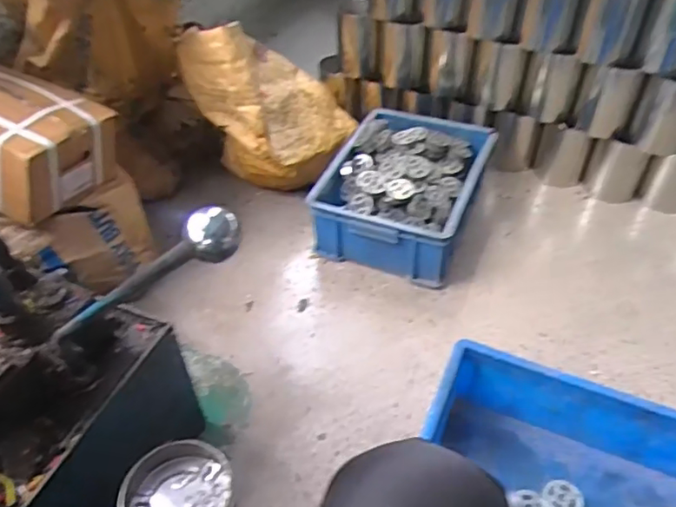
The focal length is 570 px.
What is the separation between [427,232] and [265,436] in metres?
0.48

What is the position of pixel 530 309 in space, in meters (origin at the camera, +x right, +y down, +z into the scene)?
(0.412, 0.120, 1.220)

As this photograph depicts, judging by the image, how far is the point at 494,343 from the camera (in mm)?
1068

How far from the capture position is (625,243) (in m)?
1.35

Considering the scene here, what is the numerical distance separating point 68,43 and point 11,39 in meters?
0.43

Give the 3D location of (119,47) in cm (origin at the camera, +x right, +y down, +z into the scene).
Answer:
(-43.4, -41.0, 113.2)

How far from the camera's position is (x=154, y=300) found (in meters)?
1.18

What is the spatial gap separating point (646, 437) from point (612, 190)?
72.4cm

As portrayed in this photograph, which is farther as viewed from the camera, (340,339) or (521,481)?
(340,339)

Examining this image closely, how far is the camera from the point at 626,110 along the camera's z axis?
1254 millimetres

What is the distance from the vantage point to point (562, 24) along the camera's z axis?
1.21 meters

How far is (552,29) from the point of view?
123.0 centimetres

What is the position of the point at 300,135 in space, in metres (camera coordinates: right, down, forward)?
(-0.089, -0.277, 1.340)

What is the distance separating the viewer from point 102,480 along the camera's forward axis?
711 millimetres

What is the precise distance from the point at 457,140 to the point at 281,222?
45.1 centimetres

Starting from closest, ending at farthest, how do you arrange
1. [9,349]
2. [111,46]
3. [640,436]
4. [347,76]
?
1. [9,349]
2. [640,436]
3. [111,46]
4. [347,76]

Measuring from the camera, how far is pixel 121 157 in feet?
4.18

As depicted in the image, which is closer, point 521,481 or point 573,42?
point 521,481

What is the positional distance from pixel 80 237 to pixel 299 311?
0.44 meters

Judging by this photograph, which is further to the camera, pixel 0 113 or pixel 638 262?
pixel 638 262

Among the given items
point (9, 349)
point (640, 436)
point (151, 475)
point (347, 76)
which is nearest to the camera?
point (9, 349)

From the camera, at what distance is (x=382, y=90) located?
1.52 metres

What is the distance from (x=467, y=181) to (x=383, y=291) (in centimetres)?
30.4
